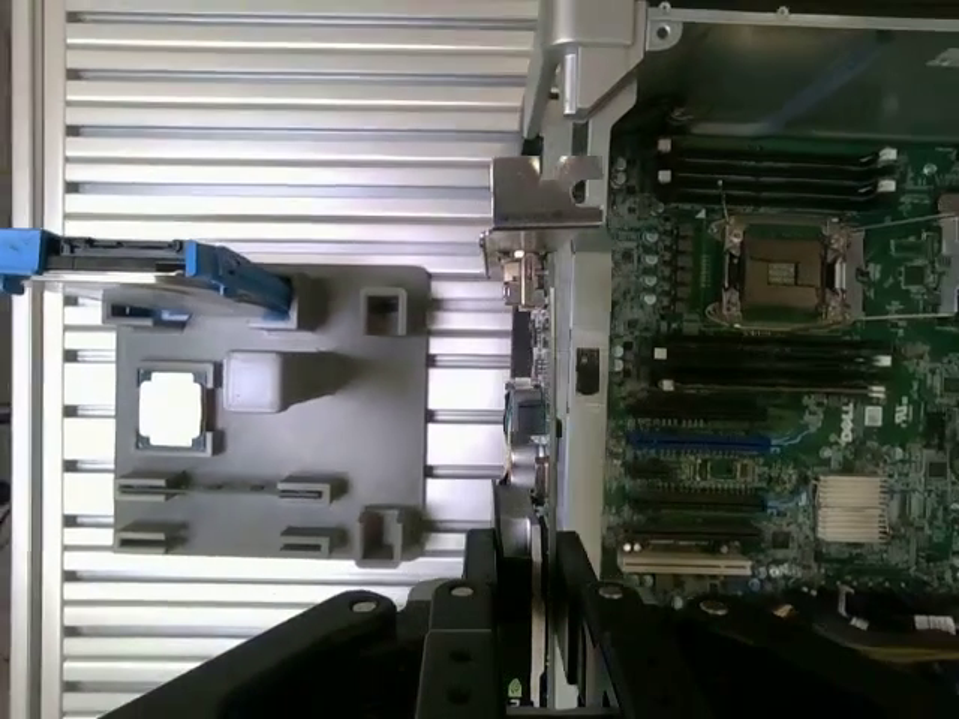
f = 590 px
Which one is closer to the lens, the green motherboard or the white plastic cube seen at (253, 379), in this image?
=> white plastic cube
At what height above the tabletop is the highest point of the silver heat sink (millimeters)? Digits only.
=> 27
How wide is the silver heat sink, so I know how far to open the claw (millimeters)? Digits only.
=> 46
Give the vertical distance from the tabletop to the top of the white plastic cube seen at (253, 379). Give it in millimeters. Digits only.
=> 146
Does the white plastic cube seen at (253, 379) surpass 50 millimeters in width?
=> nope
